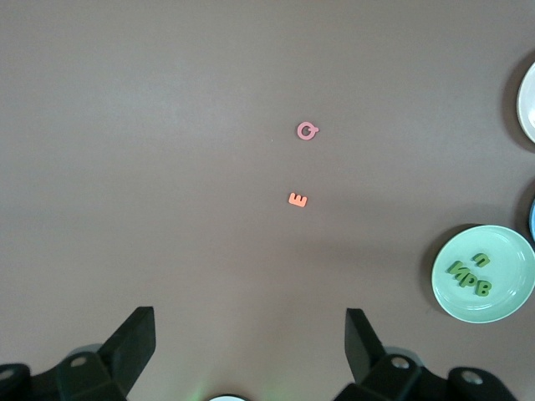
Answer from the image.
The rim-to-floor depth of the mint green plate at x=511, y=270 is 2.0 cm.
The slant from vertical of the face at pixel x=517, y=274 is 65°.
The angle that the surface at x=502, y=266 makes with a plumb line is 87°.
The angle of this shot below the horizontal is 81°.
